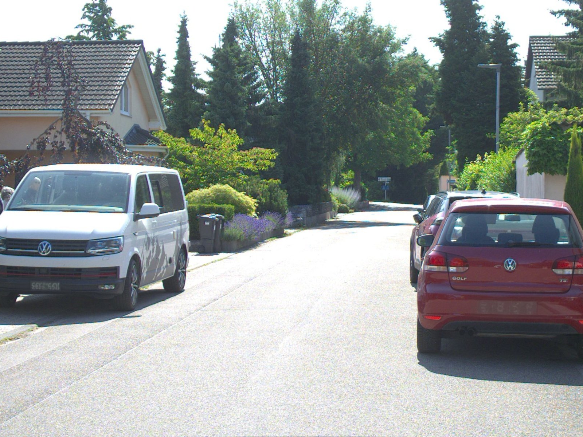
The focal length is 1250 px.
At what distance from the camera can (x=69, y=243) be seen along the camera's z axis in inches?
619

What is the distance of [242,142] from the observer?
145 ft

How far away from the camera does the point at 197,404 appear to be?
30.0ft

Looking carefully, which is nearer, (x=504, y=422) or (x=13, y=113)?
(x=504, y=422)

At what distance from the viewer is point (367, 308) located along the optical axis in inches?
639

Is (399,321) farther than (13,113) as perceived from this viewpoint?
No

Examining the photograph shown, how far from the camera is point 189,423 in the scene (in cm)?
850

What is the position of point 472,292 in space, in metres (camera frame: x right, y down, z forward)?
(1.64, 0.66, 11.28)

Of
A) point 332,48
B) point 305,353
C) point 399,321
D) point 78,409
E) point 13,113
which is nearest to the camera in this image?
point 78,409

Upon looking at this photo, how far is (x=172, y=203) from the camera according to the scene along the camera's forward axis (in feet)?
59.5

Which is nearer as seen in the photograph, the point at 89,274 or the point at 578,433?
the point at 578,433

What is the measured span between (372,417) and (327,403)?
541 mm

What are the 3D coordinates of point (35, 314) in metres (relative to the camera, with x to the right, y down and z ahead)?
(-3.25, 1.21, 15.89)

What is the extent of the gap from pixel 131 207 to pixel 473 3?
46.9 m

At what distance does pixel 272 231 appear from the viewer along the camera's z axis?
37.9 meters

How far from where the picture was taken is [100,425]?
850 cm

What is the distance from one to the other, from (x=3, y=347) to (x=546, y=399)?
19.5 ft

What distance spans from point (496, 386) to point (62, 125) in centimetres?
2477

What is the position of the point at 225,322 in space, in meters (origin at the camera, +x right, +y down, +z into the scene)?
(-0.79, 1.22, 14.81)

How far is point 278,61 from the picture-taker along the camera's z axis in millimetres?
62174

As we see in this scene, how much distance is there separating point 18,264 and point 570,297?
7424 millimetres

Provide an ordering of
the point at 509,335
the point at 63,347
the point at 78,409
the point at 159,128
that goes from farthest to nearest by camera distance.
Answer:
1. the point at 159,128
2. the point at 63,347
3. the point at 509,335
4. the point at 78,409

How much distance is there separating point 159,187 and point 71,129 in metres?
15.9
